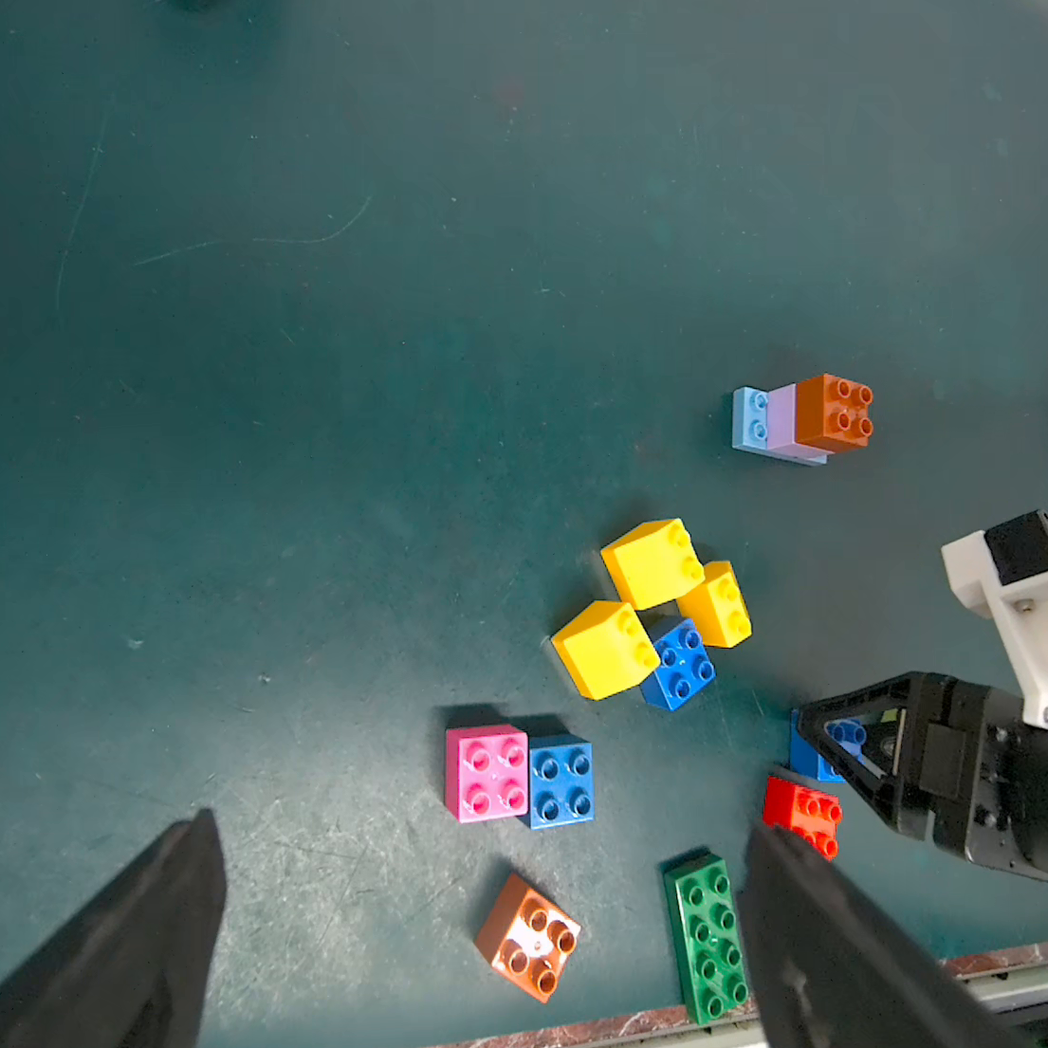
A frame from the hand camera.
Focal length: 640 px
Query: Is the orange brick at pixel x=528, y=938's width under 2 cm? (Y/N)
Result: N
Query: I want to know how far the orange brick at pixel x=528, y=938 is from the camera. (Unit: cm) Just the number.
Result: 27
